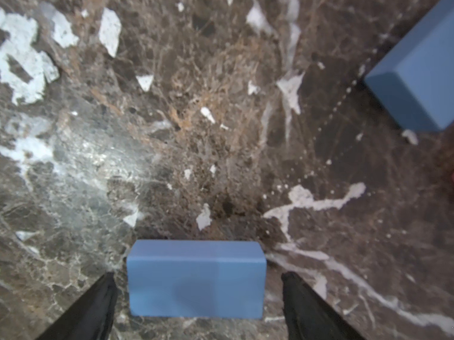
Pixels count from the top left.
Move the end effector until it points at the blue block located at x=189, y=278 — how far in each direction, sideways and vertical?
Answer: left by 0.4 cm; up by 1.0 cm
